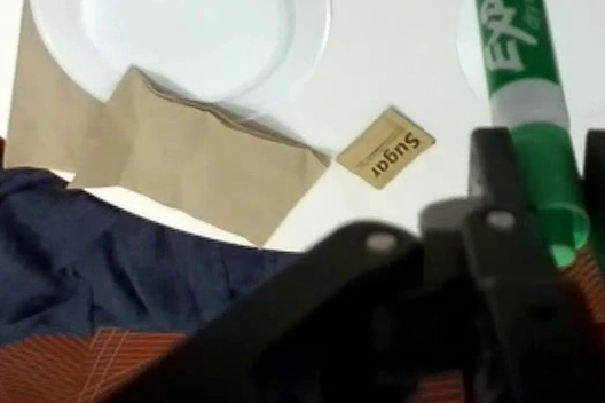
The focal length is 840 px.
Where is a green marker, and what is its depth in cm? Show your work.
Location: (521, 74)
Endpoints: (484, 71), (554, 57)
Size in the image = sqrt((554 - 484)^2 + (71 - 57)^2) = 71 px
Real size: about 1.6 cm
Distance from the camera = focal length * real size / size in the image = 840 * 1.6 / 71 = 18.9 cm
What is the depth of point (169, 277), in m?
1.00
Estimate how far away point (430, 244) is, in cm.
13.0
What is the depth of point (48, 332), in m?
1.09
